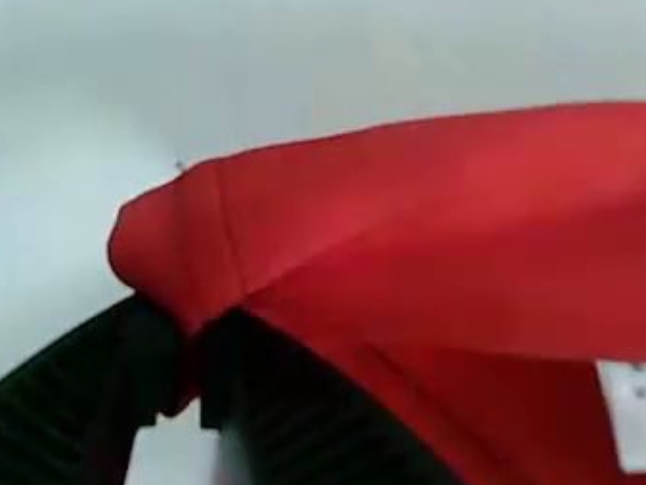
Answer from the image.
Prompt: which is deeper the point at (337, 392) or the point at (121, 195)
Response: the point at (121, 195)

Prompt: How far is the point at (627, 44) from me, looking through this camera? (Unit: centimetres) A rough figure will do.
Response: 26 cm

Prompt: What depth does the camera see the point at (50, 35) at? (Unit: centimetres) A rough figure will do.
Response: 25 cm

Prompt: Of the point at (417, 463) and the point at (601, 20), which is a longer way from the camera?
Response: the point at (601, 20)

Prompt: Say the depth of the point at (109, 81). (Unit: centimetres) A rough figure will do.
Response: 25 cm

